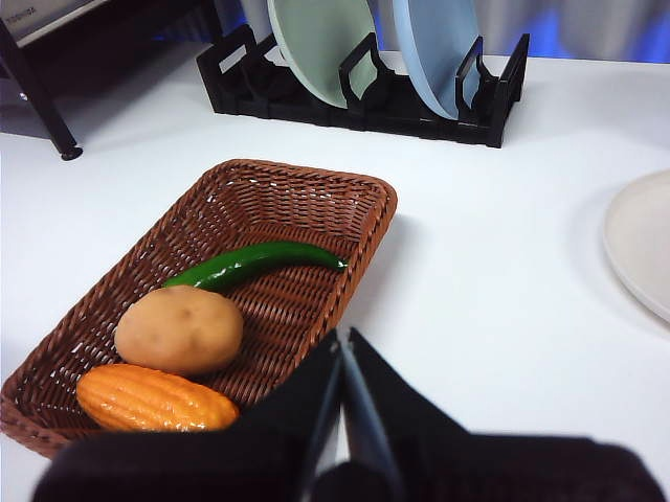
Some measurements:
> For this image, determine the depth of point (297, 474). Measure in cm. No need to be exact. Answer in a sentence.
The camera is separated from point (297, 474) by 7 cm.
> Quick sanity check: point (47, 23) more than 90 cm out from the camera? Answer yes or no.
No.
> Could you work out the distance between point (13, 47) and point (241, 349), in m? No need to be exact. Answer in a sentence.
Measured in 3D, the distance from point (13, 47) to point (241, 349) is 0.47 m.
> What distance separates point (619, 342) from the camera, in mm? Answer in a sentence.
The camera is separated from point (619, 342) by 352 mm.
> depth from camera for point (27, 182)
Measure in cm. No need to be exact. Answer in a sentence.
The estimated depth of point (27, 182) from the camera is 63 cm.
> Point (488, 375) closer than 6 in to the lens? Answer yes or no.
No.
